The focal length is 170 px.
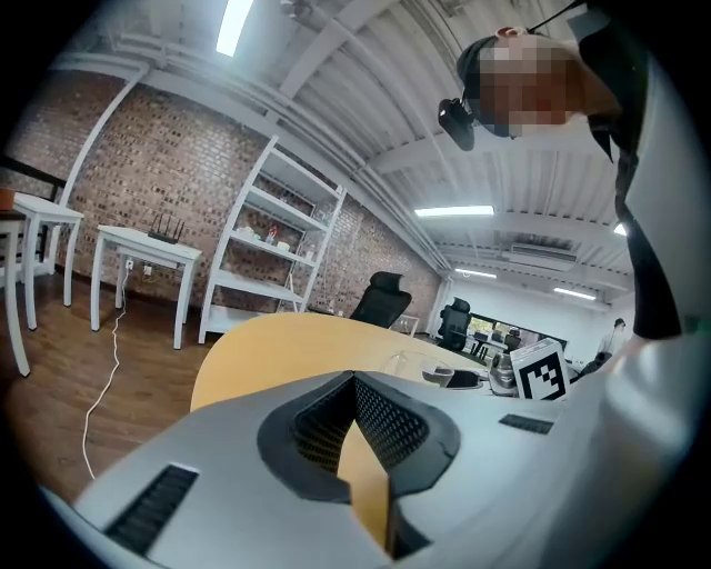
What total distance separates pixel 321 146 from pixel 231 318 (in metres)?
2.326

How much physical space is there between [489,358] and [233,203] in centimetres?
693.9

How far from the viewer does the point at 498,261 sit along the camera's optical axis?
3470 millimetres

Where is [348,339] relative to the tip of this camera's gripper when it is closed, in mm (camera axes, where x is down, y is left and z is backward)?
(152, 33, -477)

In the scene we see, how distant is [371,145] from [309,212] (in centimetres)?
134.2

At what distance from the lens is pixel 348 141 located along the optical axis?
6.732 ft

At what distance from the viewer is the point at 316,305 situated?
261.5 cm

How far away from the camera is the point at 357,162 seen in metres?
2.088

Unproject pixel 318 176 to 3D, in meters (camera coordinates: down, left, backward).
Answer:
(-1.572, 0.546, -2.210)

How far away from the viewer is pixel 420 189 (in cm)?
263.3

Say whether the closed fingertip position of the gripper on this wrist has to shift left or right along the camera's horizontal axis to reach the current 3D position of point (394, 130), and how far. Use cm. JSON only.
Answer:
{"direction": "right", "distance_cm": 48.4}

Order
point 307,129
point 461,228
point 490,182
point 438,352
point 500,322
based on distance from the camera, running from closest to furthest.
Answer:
point 438,352, point 307,129, point 490,182, point 461,228, point 500,322

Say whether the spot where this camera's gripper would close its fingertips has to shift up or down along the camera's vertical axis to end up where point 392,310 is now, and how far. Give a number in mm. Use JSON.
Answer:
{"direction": "down", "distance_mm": 147}

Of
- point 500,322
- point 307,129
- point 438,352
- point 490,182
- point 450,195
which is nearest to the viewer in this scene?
point 438,352

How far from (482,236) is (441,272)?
2.210 metres

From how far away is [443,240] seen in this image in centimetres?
428.7

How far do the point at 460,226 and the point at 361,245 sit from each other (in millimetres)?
1929

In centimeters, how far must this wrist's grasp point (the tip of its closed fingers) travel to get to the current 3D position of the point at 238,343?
32.0

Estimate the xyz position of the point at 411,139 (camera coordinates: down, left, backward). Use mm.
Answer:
(-1820, -714, -1695)

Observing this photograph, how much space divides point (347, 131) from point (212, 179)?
1820mm

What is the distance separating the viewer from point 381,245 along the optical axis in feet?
11.153

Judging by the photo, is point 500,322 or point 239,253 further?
point 500,322

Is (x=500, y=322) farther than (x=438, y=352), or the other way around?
(x=500, y=322)

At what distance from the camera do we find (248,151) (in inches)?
59.52

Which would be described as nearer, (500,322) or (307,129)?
(307,129)

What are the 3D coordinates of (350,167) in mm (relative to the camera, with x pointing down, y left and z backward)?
(-1668, 70, -2151)

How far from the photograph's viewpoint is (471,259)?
13.154ft
